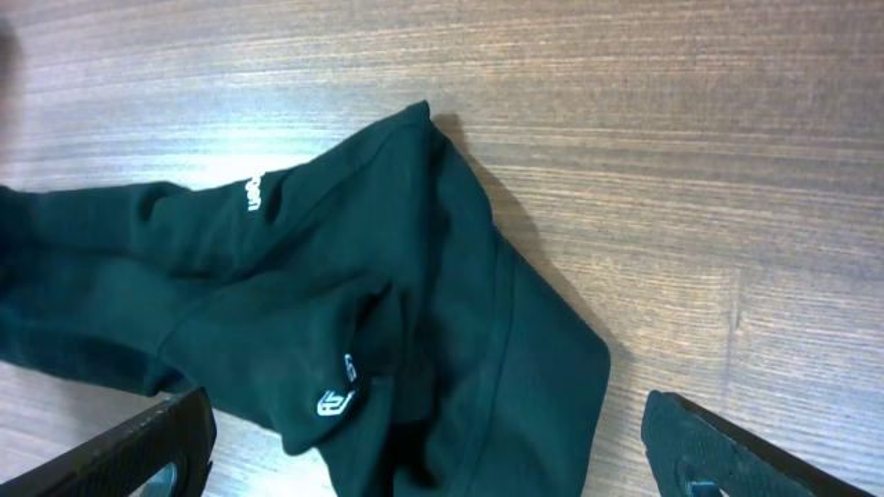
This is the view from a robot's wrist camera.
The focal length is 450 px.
To be in line with the black garment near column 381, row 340, the fingertips should slide one inch left.
The along-axis distance from the fingertips to the black garment works out to five inches.
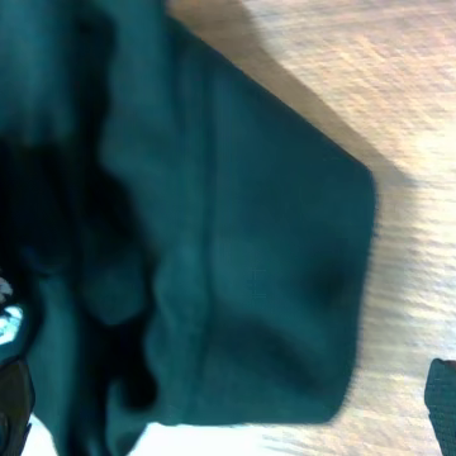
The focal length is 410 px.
To be in line with the black fabric near column 69, row 152, the fingertips should slide two inches left.
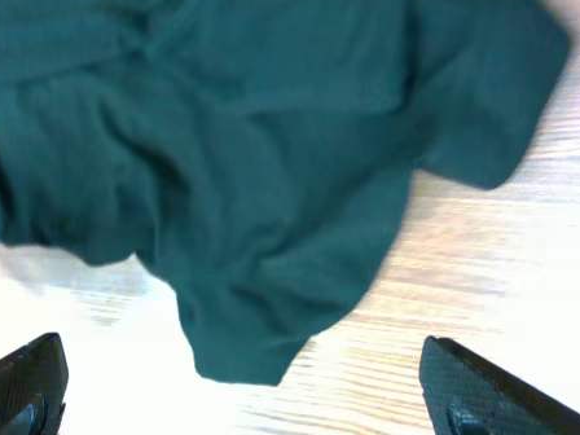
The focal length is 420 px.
To be in line with the black fabric near column 188, row 118, the fingertips should slide two inches left.
